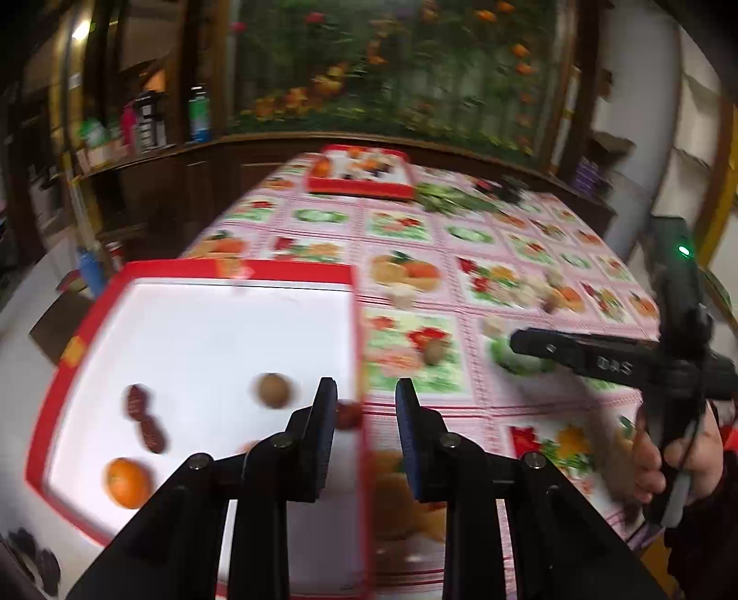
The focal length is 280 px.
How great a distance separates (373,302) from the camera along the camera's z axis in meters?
0.282

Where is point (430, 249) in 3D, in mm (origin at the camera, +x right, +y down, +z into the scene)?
(87, -86, 373)

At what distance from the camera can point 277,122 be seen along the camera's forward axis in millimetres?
1100

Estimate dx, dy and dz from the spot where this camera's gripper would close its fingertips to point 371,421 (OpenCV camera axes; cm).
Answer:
(0.4, 4.0, 5.7)

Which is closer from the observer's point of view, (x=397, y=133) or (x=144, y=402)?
(x=144, y=402)

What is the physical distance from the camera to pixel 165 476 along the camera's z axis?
122mm

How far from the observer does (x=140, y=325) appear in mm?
205

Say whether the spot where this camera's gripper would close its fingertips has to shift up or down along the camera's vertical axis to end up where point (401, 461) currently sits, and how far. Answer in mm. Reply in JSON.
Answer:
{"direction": "down", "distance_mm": 61}

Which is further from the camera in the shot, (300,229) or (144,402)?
(300,229)

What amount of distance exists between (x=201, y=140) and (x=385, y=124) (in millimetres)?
923

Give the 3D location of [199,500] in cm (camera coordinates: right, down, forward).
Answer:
(-4.1, 4.6, 5.0)

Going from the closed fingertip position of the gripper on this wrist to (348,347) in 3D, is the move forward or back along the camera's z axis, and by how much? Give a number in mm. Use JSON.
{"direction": "forward", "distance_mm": 93}

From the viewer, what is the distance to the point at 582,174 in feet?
3.668

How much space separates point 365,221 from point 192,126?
1.309m

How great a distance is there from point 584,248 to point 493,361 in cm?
47.0

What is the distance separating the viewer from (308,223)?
0.392 meters

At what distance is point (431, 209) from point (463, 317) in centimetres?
27.5

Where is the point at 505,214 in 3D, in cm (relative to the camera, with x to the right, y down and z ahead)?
(29.6, -21.0, 52.9)

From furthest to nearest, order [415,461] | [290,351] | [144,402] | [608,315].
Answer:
[608,315] → [290,351] → [144,402] → [415,461]

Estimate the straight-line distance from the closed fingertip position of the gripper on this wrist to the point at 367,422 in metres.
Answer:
0.069

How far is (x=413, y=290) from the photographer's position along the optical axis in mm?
302

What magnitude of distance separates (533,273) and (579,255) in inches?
8.43

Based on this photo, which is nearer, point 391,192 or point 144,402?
point 144,402

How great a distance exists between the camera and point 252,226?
361mm

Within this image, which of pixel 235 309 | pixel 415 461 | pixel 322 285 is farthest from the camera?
pixel 322 285

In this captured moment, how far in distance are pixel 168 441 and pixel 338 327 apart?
0.530ft

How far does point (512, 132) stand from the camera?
115.8cm
